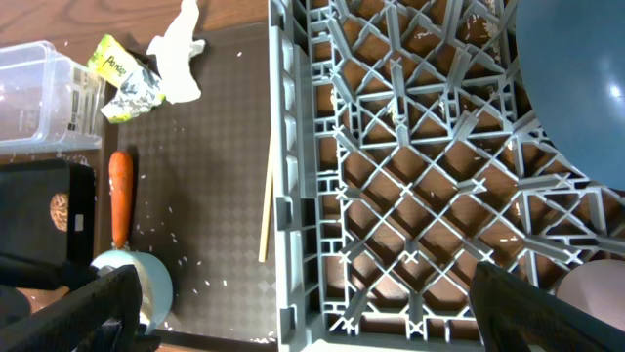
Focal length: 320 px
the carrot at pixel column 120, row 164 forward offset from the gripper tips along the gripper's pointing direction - 32.8 cm
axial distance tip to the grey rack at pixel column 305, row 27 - 34.1 cm
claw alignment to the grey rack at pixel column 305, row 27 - Left: 0.7 cm and up: 7.4 cm
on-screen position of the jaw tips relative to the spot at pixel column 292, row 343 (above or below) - Above
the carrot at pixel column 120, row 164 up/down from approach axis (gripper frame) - Down: 9.7 cm
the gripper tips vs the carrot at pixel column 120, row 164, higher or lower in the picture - Lower
